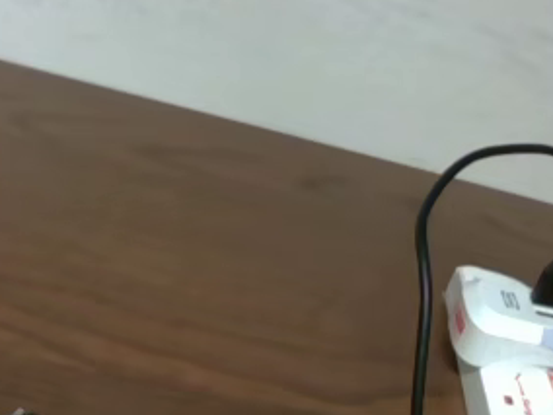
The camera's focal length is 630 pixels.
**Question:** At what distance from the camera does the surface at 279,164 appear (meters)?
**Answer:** 0.564

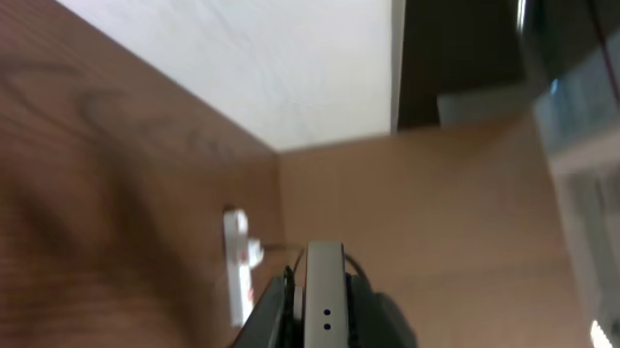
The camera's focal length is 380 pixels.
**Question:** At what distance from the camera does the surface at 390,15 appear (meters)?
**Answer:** 0.518

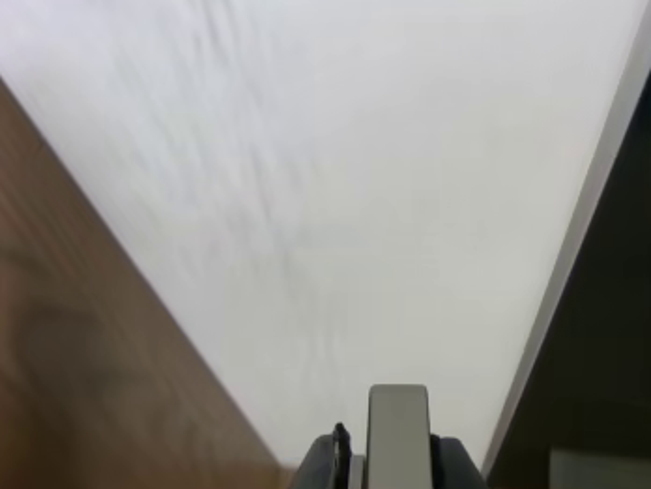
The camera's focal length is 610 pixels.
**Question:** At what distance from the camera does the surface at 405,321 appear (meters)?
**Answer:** 0.565

